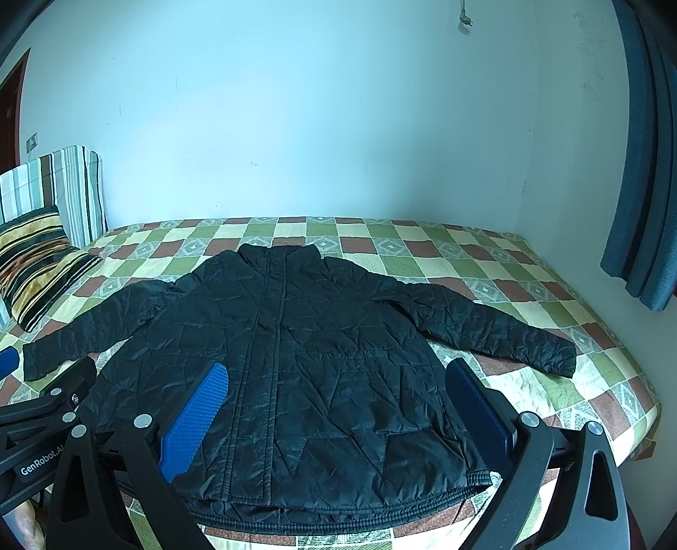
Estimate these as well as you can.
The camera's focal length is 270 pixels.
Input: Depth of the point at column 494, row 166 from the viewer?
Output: It's about 89.7 centimetres away.
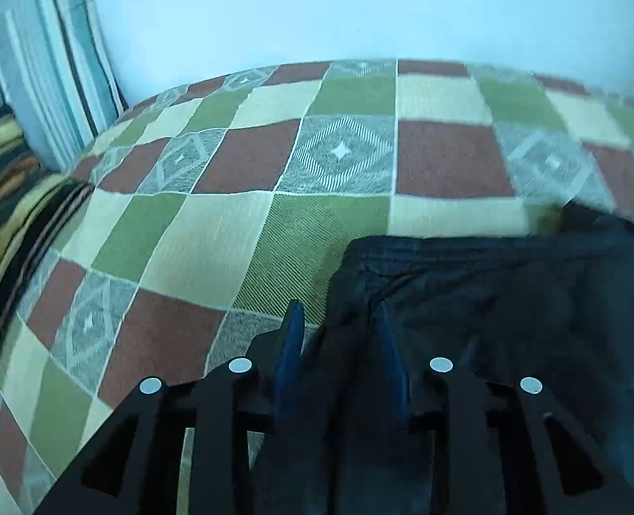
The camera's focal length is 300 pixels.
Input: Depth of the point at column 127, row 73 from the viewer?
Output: It's about 53.8 centimetres away.
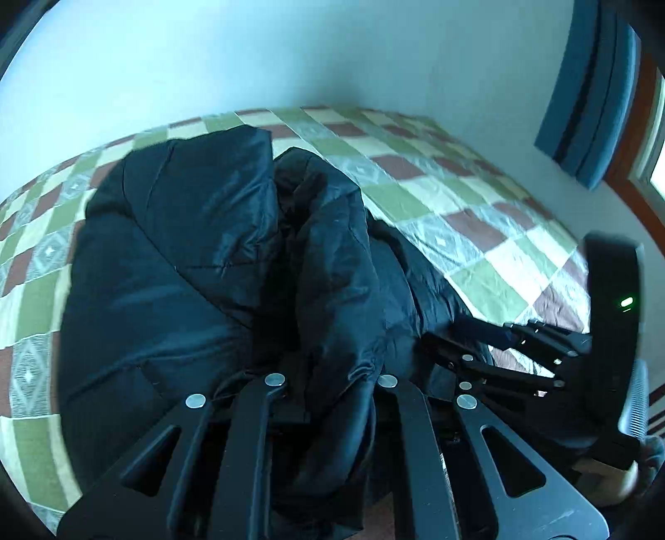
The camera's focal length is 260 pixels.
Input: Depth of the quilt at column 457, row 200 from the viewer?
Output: It's about 45.8 centimetres away.
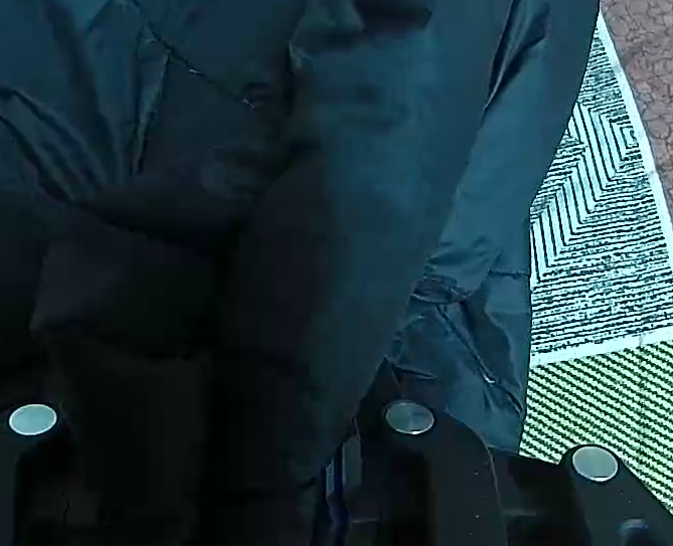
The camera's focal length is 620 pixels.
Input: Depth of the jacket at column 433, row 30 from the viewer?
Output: It's about 10.4 centimetres away.
